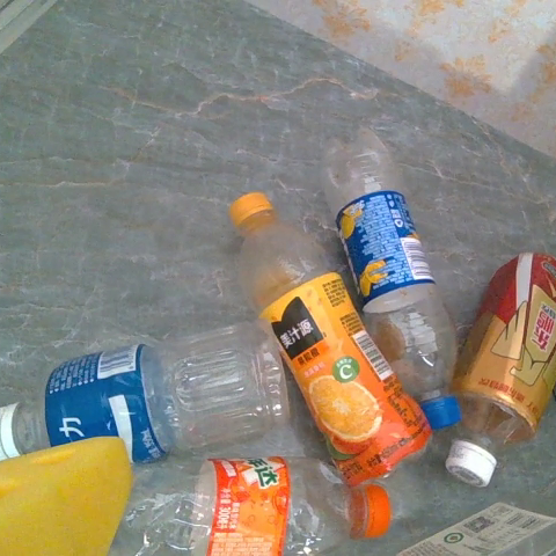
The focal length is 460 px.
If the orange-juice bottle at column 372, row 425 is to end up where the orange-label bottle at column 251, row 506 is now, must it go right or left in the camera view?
left

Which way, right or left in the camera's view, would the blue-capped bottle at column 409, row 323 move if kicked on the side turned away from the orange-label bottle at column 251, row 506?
left

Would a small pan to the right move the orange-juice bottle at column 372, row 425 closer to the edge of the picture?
no

